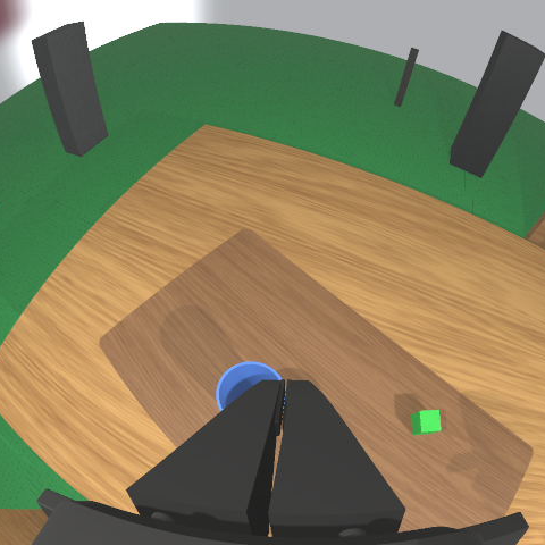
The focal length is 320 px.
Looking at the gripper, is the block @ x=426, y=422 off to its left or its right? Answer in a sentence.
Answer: To bring the tool in line with the block @ x=426, y=422, nudge it right.
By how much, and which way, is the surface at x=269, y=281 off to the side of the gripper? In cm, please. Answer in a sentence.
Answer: The side-to-side move that centers the gripper on the surface at x=269, y=281 is 5.6 centimeters left.
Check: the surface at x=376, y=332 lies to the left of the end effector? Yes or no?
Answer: No
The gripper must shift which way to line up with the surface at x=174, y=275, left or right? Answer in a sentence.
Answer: The lateral correction needed for the surface at x=174, y=275 is to the left.
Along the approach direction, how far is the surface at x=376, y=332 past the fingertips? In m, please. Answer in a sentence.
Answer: Along where the gripper points, the separation between its tips and the surface at x=376, y=332 is 0.323 meters.
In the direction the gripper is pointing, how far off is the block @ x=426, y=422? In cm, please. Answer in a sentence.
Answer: The axial distance from the jaws to the block @ x=426, y=422 is 20.0 centimeters.
